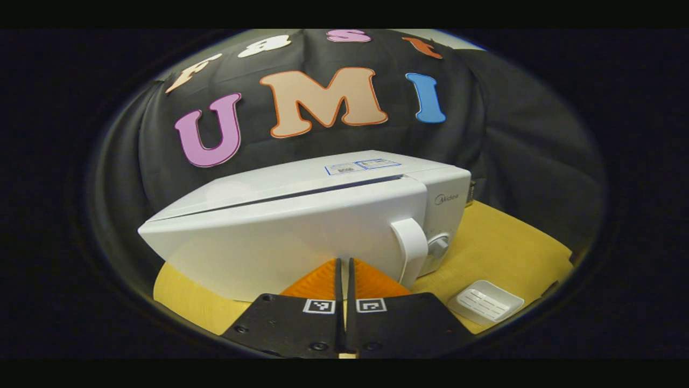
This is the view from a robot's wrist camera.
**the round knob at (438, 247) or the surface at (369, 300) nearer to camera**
surface at (369, 300)

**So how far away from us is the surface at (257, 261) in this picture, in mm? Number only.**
126

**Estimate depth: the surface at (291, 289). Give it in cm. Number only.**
9

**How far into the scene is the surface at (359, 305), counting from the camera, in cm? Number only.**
7

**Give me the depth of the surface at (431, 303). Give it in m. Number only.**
0.06

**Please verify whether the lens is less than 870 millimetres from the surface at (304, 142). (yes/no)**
yes

